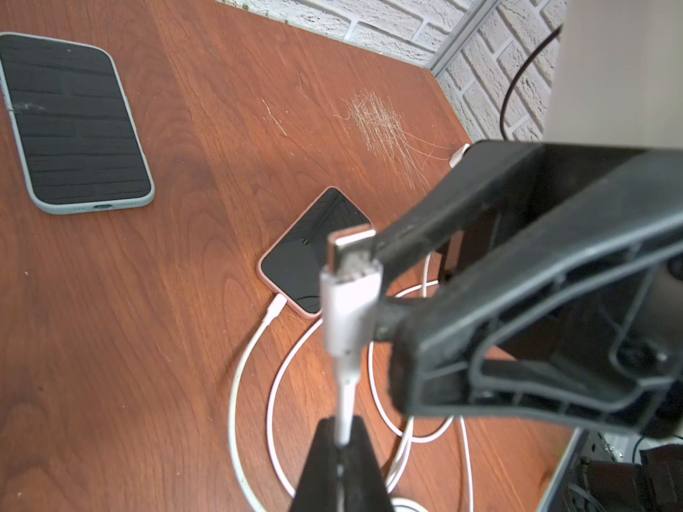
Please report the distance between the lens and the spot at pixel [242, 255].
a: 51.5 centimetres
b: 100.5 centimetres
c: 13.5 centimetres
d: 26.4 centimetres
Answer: d
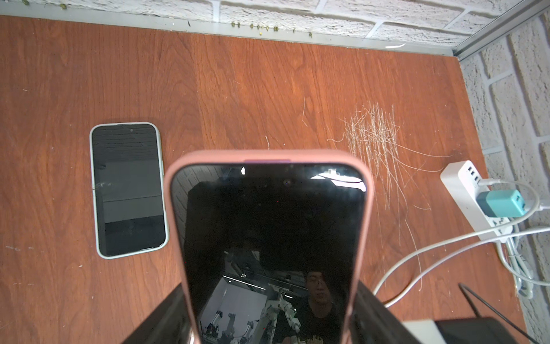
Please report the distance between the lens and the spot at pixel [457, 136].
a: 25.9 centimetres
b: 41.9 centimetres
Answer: b
